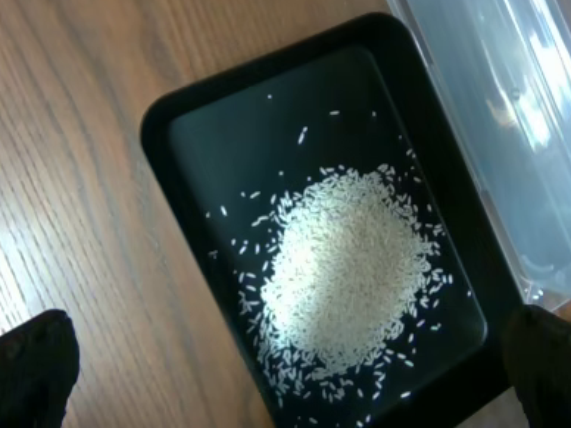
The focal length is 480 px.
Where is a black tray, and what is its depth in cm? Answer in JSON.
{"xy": [222, 127], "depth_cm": 31.2}
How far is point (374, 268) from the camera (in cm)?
33.8
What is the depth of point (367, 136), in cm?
34.0
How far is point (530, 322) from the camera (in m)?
0.09
